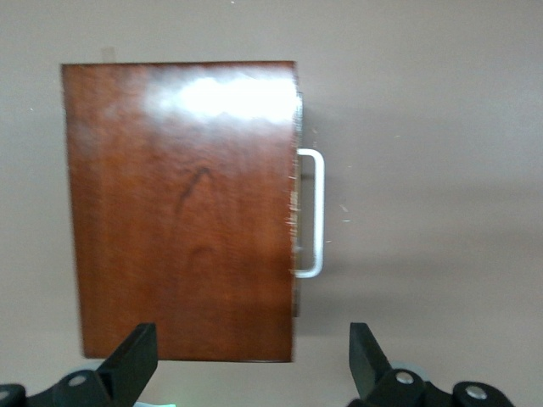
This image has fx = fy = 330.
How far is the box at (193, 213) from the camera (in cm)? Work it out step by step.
Real size ~ 34.1 cm
Edges: (192, 63), (195, 360)
Apparent size = sqrt((195 - 192)**2 + (360 - 63)**2) = 297 px
Depth = focal length * real size / apparent size = 330 * 34.1 / 297 = 37.9 cm
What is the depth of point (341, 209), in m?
0.572
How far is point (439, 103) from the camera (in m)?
0.544
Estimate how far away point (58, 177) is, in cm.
58.8
